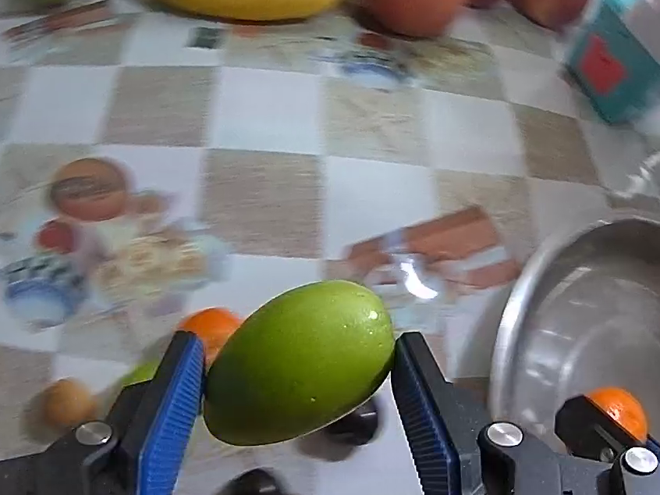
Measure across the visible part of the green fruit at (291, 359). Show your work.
Real size ~ 3.4 cm
Edges: (263, 305), (326, 424)
Size in the image = sqrt((326 - 263)**2 + (424 - 305)**2) = 135 px
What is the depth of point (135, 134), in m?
0.273
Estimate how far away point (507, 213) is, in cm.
27.2
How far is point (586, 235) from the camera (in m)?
0.237
